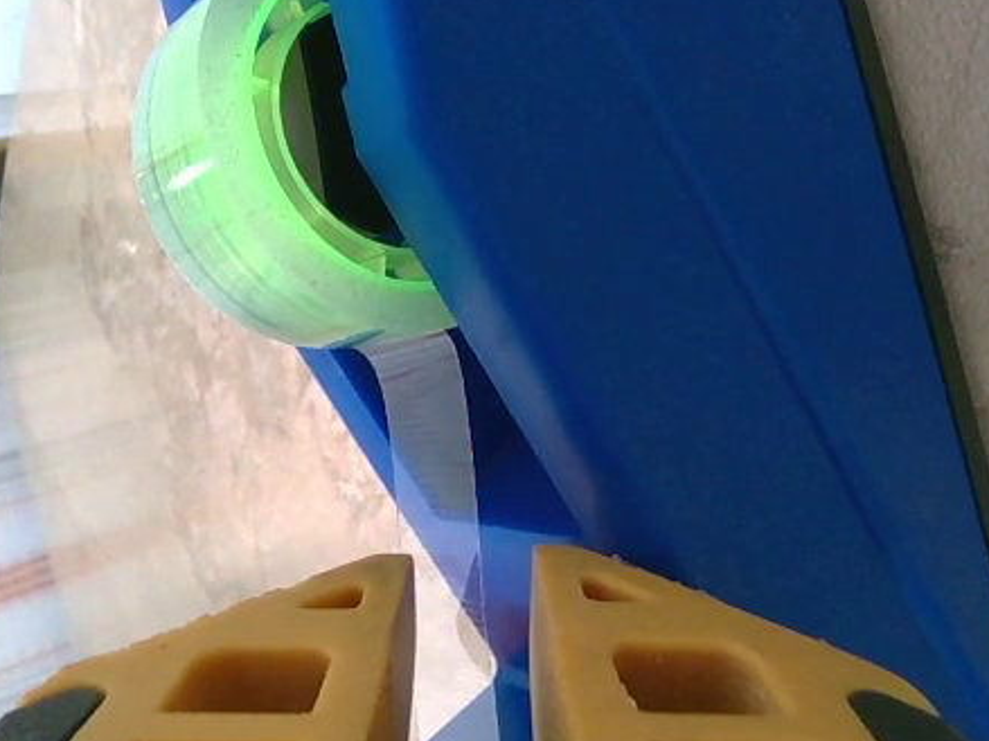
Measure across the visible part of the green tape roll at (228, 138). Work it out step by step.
Actual size ≈ 3.6 cm
Edges: (196, 5), (331, 346)
Size in pixels = √((331 - 196)² + (346 - 5)²) = 367 px
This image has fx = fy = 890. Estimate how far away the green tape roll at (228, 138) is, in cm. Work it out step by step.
Depth = focal length × actual size / size in pixels = 890 × 3.6 / 367 = 8.7 cm
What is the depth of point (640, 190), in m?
0.084
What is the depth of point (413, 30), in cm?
7.4
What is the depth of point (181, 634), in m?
0.072
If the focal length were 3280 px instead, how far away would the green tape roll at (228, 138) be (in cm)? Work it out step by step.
Depth = focal length × actual size / size in pixels = 3280 × 3.6 / 367 = 32.2 cm
